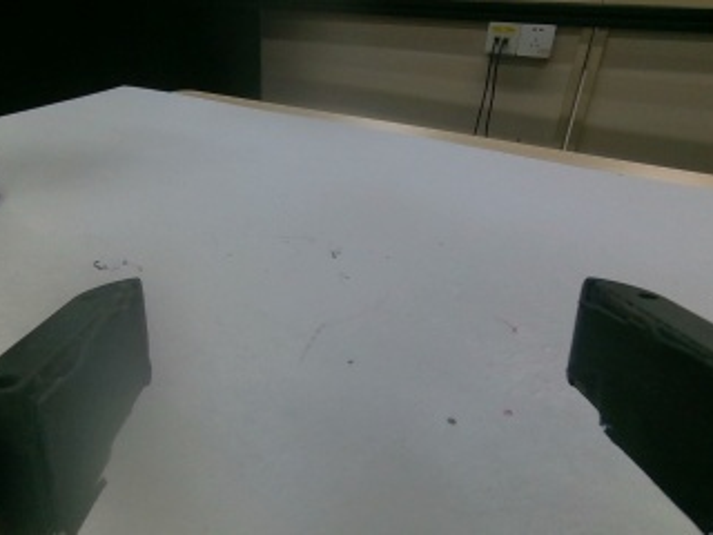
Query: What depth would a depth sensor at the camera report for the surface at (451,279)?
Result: 25.7 cm
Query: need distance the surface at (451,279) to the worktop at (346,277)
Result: 5.4 cm
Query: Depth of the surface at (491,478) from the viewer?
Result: 16.0 cm
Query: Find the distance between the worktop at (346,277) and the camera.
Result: 25.5 cm
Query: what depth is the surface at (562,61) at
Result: 132.2 cm
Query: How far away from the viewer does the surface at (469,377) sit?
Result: 19.7 cm
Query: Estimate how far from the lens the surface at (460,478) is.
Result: 15.9 cm
